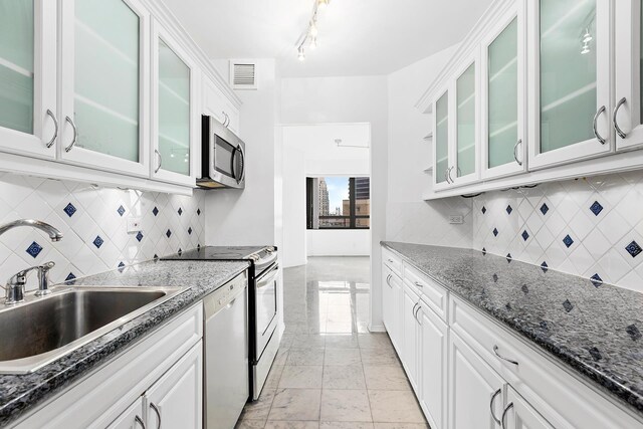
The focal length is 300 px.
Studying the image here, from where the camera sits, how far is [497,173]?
4.96ft

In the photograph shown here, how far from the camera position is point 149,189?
4.74 feet

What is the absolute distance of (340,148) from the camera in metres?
6.45

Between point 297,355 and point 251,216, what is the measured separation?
1248 millimetres

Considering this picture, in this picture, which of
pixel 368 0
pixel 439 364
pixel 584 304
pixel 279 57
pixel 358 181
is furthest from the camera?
pixel 358 181

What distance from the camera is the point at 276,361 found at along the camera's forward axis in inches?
96.1

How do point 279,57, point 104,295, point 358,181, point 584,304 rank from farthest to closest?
1. point 358,181
2. point 279,57
3. point 104,295
4. point 584,304

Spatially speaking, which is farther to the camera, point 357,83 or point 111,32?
point 357,83

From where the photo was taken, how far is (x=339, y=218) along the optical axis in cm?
839

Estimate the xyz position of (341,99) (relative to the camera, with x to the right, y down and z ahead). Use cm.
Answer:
(20, -119, 313)

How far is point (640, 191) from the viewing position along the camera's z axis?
1.12 meters

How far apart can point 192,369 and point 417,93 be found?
9.53 ft

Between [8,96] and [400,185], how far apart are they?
9.02 ft

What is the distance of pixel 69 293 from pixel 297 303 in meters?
3.02

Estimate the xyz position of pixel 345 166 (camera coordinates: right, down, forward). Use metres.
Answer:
(0.61, -1.24, 7.80)

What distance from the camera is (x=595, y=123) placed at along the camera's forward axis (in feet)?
3.05

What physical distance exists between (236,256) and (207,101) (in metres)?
1.09

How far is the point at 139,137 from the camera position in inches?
52.9

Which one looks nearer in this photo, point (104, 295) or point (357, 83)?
point (104, 295)

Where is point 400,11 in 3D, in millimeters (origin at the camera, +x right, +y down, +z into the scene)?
(570, -1468, 2188)

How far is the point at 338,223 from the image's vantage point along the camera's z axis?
8.39 metres

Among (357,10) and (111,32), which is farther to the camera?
(357,10)

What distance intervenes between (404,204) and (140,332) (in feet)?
8.46
